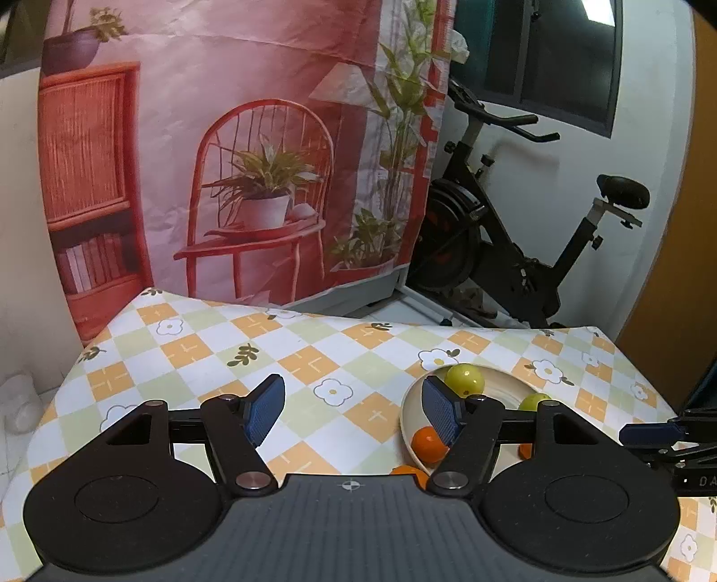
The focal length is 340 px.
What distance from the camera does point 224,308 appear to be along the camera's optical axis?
0.485 metres

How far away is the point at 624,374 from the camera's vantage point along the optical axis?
0.441 m

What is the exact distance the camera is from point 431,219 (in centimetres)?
137.1

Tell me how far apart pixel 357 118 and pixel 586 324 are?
1290 mm

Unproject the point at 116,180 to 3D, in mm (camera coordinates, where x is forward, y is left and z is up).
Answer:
(507, 461, 240)

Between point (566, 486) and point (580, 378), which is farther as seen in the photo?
point (580, 378)

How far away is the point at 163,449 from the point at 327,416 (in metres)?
0.289

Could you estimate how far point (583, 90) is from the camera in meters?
1.010

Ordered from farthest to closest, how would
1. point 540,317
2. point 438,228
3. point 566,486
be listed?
1. point 438,228
2. point 540,317
3. point 566,486

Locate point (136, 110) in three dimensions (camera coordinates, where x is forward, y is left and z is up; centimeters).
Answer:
(46.6, 41.3, 36.9)

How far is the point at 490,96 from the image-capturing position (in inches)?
53.69

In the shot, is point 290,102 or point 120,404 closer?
point 120,404

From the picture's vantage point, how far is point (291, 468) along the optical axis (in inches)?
10.96

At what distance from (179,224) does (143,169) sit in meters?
0.159

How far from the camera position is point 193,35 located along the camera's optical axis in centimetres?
45.4

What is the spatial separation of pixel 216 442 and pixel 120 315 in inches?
18.74

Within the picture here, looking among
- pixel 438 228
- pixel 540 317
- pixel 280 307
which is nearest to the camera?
pixel 280 307

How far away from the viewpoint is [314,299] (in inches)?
43.57

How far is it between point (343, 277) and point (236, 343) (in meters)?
0.763

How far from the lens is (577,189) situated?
1.122 metres

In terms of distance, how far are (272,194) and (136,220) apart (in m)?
0.352

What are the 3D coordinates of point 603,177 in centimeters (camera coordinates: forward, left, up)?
(82.0, -83.6, 41.6)

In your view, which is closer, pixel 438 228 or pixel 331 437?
pixel 331 437
